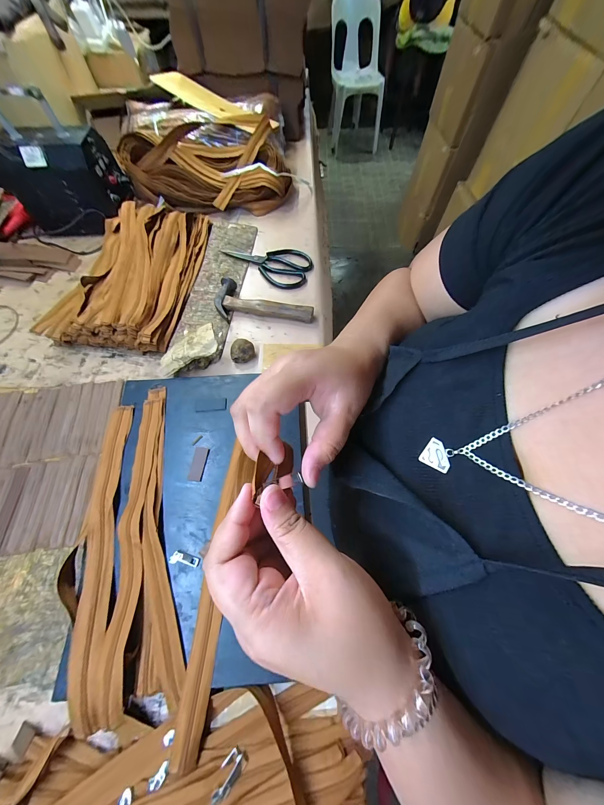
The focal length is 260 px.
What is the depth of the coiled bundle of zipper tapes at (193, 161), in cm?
63.8
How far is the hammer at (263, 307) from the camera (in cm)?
52.4
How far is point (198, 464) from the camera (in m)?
0.390
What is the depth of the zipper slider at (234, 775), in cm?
27.4
